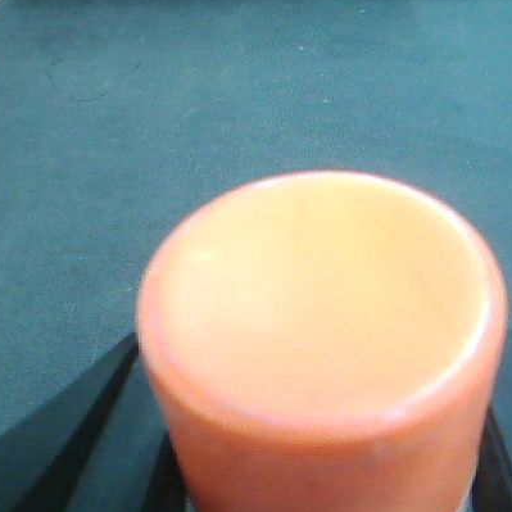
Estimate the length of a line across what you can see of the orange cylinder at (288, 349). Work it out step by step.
Actual size ≈ 4.5 cm
Opposite edges: (140, 349), (502, 349)
Apparent size = 502 - 140 = 362 px
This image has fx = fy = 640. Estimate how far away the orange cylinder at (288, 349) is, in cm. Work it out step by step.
Depth = focal length · actual size / apparent size = 640 · 4.5 / 362 = 8.0 cm
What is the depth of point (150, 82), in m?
0.71
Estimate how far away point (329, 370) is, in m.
0.08
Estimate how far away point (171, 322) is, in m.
0.08
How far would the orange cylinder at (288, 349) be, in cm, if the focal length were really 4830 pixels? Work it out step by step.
Depth = focal length · actual size / apparent size = 4830 · 4.5 / 362 = 60.0 cm
